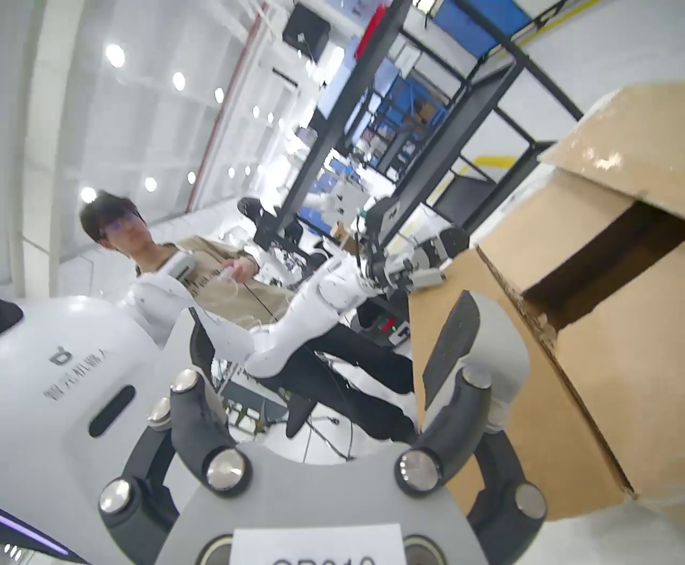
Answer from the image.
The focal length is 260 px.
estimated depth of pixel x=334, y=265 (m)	0.553
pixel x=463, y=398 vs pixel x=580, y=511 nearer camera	pixel x=463, y=398
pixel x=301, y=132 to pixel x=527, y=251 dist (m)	0.673
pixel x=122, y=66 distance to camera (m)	2.903
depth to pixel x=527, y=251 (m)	0.266
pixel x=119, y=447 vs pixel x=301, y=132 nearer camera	pixel x=119, y=447
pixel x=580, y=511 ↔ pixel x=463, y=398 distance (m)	0.152
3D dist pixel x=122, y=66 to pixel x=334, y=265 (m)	4.342
